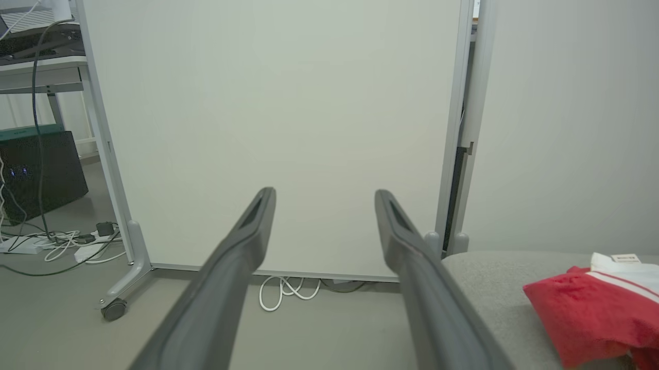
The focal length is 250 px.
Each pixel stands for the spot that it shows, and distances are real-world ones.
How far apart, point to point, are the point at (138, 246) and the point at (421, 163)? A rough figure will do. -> around 0.94 m
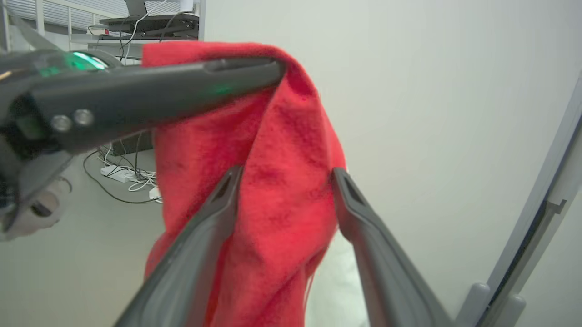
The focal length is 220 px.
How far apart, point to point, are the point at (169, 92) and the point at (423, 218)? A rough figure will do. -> around 0.66 m
